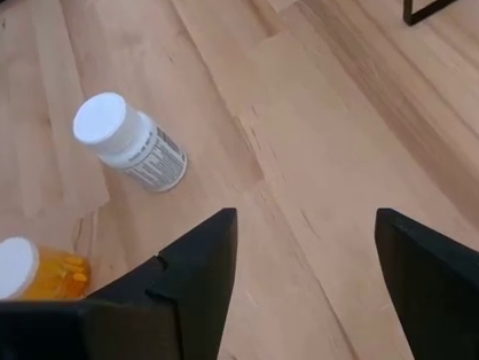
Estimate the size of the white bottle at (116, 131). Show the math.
Physical size ≈ 9.9 cm
Opposite edges: (81, 106), (180, 178)
Size in pixels = sqrt((180 - 81)^2 + (178 - 106)^2) = 122 px
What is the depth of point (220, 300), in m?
0.085
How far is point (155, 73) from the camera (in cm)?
40.6
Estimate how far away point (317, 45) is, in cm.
36.7
